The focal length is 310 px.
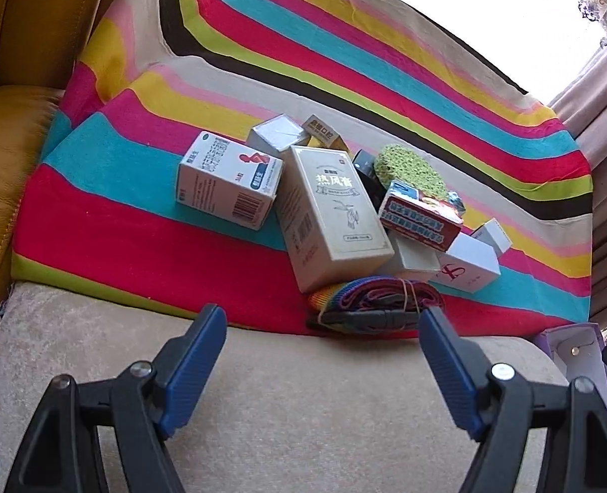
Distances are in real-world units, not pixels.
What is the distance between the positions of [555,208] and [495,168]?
16.7 centimetres

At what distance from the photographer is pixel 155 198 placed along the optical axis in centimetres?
20.6

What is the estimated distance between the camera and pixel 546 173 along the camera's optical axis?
504 millimetres

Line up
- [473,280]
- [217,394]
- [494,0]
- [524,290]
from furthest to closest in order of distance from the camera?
[494,0] → [524,290] → [473,280] → [217,394]

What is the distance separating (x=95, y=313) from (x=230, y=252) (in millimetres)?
101

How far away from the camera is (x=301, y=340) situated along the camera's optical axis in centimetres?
18.3

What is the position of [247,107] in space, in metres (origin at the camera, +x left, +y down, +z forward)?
(0.062, -0.148, 0.303)

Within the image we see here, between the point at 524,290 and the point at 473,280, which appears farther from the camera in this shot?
the point at 524,290

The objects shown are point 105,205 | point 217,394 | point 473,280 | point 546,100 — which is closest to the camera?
point 217,394

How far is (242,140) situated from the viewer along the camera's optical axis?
272mm

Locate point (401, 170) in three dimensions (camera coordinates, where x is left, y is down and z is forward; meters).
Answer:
(-0.082, -0.063, 0.245)

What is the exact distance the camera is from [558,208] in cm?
48.0

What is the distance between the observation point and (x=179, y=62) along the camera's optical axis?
0.954 ft

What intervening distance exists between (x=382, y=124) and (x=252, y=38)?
9.28 inches

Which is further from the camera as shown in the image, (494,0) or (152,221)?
(494,0)

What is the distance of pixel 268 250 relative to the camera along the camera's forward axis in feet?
0.728

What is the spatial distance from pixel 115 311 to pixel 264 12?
479mm

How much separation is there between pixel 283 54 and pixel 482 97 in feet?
1.552

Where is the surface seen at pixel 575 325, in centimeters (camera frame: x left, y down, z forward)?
(-44.2, 14.2, 34.8)

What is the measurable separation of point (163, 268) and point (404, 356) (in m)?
0.158

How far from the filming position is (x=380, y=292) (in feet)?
0.560

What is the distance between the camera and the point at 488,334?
0.259 metres

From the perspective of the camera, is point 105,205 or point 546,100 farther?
point 546,100
